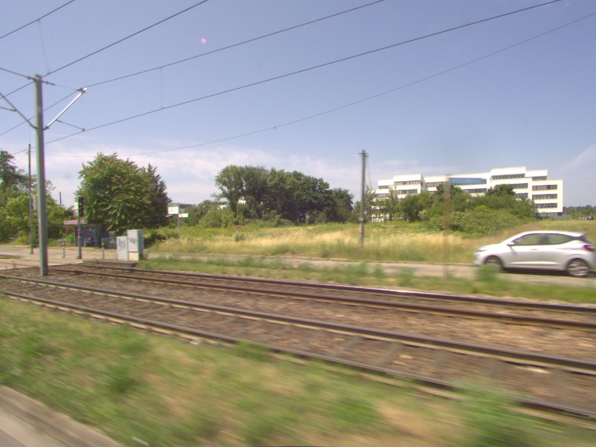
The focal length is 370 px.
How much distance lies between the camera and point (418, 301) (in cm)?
866

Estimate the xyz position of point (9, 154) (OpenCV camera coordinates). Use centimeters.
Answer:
(-5735, -1328, 7209)

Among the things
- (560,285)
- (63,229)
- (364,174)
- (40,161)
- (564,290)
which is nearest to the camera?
(564,290)

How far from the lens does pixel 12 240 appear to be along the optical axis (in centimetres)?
4542

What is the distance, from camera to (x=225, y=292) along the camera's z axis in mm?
9755

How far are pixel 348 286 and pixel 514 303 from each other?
4.19m

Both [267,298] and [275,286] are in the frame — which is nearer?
[267,298]

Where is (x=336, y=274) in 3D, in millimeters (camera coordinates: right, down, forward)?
(1200, 1531, 11336)

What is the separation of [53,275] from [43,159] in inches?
170

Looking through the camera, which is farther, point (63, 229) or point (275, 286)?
point (63, 229)

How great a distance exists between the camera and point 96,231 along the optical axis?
1336 inches

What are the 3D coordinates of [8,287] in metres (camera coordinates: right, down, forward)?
(-9.13, 1.94, 11.37)

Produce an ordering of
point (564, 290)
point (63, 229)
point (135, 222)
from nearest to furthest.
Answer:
point (564, 290) < point (135, 222) < point (63, 229)

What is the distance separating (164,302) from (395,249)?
12.8 metres

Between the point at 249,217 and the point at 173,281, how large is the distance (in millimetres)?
63487

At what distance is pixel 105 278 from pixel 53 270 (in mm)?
3832

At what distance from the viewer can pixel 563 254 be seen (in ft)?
39.9

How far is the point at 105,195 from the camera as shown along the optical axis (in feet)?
103

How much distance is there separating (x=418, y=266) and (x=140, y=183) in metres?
26.1

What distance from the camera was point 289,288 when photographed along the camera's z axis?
34.9 feet

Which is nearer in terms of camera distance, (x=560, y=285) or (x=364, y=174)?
(x=560, y=285)

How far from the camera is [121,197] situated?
1212 inches

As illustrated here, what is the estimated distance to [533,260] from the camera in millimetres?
12627
